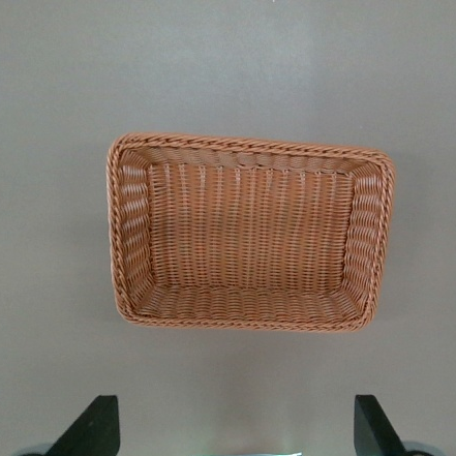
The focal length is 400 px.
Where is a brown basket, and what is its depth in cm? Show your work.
Position in the image: (237, 232)
Edge pixels: (111, 226), (385, 243)
Span in the image = √((385 − 111)² + (243 − 226)²) = 275 px
Physical span ≈ 34.3 cm
Distance from the camera = focal length × physical span / span in the image = 400 × 34.3 / 275 = 49.9 cm
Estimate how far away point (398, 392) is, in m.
0.657
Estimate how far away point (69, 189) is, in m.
0.526
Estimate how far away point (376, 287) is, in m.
0.532
